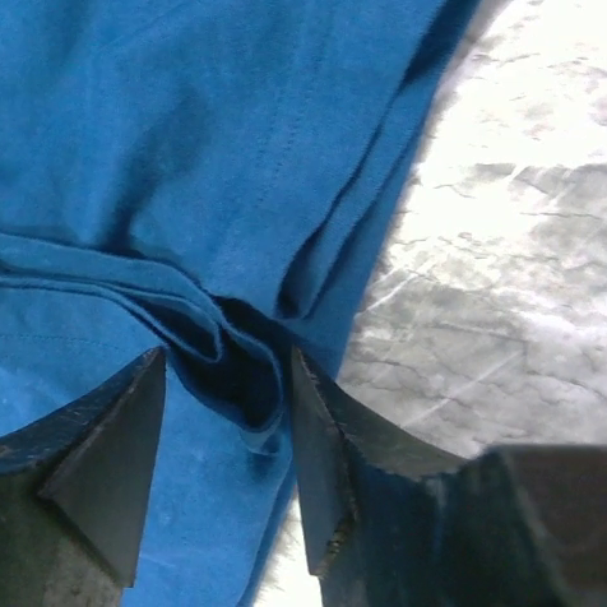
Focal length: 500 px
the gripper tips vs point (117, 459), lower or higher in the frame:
higher
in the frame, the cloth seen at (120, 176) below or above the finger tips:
above
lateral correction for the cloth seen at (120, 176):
left
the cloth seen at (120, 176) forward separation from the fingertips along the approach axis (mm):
33
